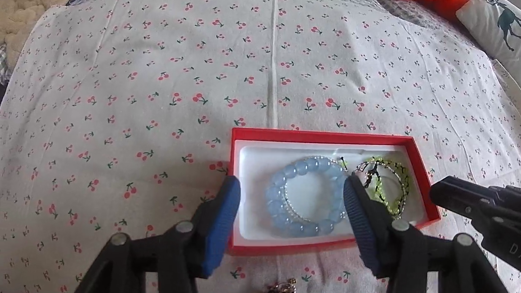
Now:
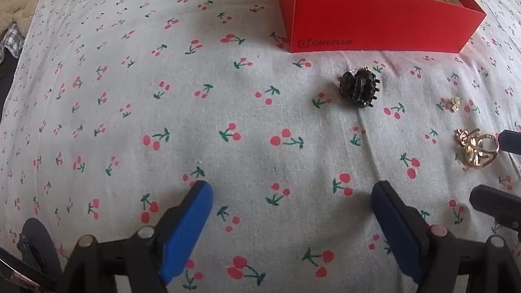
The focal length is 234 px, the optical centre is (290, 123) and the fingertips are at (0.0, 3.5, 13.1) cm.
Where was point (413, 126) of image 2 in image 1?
out of view
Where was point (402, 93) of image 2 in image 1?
out of view
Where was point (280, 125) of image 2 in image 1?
out of view
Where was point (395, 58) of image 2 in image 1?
[328, 262]
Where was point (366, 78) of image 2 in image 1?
out of view
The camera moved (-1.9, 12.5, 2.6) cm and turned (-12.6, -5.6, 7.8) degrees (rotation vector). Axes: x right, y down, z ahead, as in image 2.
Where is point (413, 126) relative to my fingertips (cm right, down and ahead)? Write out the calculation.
In image 1: out of view, so can't triangulate
Depth ≈ 14.1 cm
Right of the camera ≈ 8.2 cm
Down from the camera ≈ 0.2 cm
From the fingertips = (right, down, depth) − fingertips = (8.2, 0.2, 14.1) − (0.0, 3.5, 13.1) = (8.2, -3.3, 1.0) cm
Between the fingers? no
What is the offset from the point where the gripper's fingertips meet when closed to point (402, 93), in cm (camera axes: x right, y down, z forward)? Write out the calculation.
In image 1: out of view, so can't triangulate
Depth ≈ 15.2 cm
Right of the camera ≈ 8.0 cm
Down from the camera ≈ -2.1 cm
From the fingertips = (right, down, depth) − fingertips = (8.0, -2.1, 15.2) − (0.0, 3.5, 13.1) = (8.0, -5.6, 2.1) cm
Between the fingers? no
